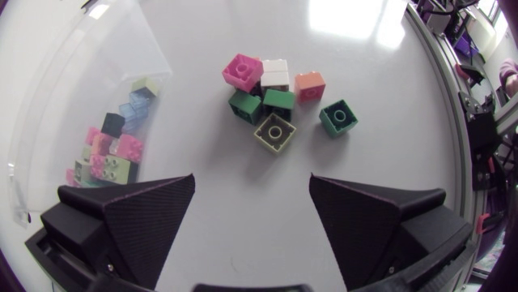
Q1. In the real world, how wide is the magenta brick at pixel (244, 71) in inches?
A1. 1.5 inches

Q2. Please determine how far apart the magenta brick at pixel (244, 71) and the green duplo brick at pixel (245, 104) are. [inches]
A2. 1.3 inches

Q3. what depth is the green duplo brick at pixel (245, 104) at
[inches]
A3. 7.6 inches

